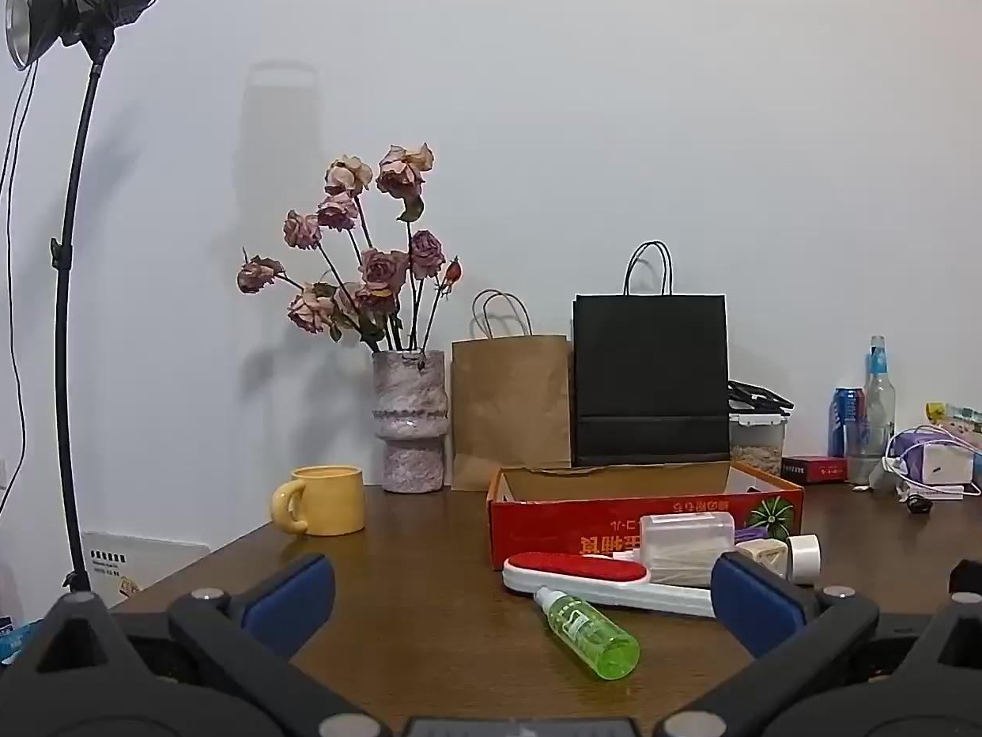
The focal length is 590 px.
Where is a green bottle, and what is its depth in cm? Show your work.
Pixel: (591, 633)
Edges: (568, 649), (601, 612)
Size in pixels = √((601 - 568)² + (649 - 612)²) = 50 px
True size ≈ 3.3 cm
Distance = focal length × true size / size in pixels = 590 × 3.3 / 50 = 38.9 cm
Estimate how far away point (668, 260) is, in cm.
103.3
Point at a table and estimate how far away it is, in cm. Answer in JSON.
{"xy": [409, 597], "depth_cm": 49.9}
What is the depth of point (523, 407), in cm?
99.5
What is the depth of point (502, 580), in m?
0.547
